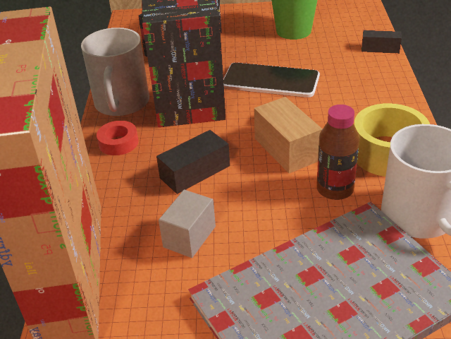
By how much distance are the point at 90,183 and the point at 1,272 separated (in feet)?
3.85

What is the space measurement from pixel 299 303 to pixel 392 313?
0.09 meters

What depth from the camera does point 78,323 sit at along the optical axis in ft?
1.98

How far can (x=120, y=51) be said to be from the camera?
0.97m

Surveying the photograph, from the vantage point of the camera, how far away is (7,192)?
49.2 cm

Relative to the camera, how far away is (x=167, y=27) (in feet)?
2.68

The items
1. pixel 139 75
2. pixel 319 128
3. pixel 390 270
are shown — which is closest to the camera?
pixel 390 270

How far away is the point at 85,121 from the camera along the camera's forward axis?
93.8 cm

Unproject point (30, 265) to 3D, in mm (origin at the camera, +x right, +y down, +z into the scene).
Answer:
(-169, 83, 546)

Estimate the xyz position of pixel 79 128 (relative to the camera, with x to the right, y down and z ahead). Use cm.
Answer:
(-16.2, -4.6, 69.6)

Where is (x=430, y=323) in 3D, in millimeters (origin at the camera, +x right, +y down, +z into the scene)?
(201, 150, 619)

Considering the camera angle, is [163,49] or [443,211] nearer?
[443,211]

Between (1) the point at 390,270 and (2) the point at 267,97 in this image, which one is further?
(2) the point at 267,97

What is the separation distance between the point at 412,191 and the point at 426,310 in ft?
0.43

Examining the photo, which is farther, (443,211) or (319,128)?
(319,128)

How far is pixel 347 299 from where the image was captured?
64.5cm

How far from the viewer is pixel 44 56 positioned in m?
0.55

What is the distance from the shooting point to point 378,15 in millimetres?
1143

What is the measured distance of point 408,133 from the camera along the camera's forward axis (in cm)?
72.8

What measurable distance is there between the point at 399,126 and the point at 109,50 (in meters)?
0.45

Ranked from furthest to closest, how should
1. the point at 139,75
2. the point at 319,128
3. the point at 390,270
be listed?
1. the point at 139,75
2. the point at 319,128
3. the point at 390,270

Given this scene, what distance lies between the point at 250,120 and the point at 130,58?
0.637ft

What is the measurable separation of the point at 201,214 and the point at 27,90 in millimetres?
270
